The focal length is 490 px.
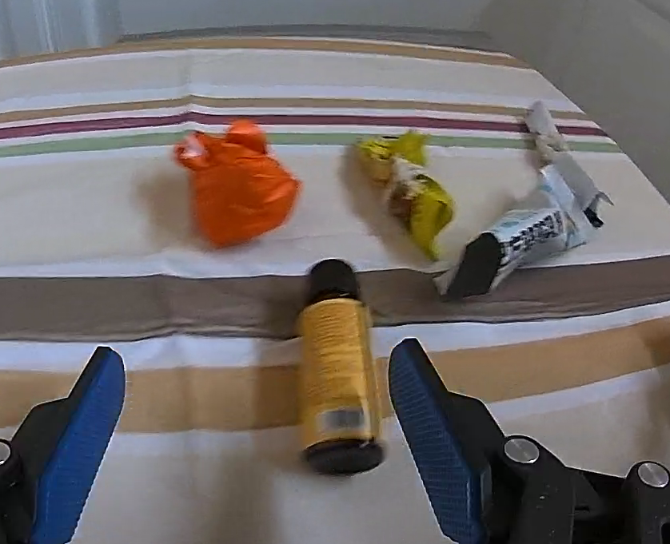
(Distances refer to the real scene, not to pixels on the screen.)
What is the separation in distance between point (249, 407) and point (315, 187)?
11.5cm

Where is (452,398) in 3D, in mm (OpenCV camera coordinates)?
(25, 26, 98)

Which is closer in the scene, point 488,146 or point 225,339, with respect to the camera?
point 225,339

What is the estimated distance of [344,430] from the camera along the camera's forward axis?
0.417 feet

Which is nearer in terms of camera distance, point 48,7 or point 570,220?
point 570,220

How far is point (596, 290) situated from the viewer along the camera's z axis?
0.678ft

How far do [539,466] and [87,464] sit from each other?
0.086 meters

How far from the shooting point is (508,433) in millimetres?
156

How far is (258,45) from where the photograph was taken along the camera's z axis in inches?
13.22

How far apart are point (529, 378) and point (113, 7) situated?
639mm

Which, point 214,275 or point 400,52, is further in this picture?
point 400,52

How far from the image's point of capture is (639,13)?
0.548m

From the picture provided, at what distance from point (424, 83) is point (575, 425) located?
249mm

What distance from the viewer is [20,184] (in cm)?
20.3

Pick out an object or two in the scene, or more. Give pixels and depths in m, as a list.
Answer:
- yellow bottle [336, 381]: 0.138 m
- white snack packet [521, 245]: 0.171 m
- orange crumpled bag [240, 193]: 0.179 m
- yellow wrapper [408, 191]: 0.208 m
- small white wrapper [544, 126]: 0.282 m

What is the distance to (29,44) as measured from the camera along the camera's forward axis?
514 millimetres

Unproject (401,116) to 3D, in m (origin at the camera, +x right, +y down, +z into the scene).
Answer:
(0.043, -0.093, 0.287)

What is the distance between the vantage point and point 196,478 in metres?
0.131
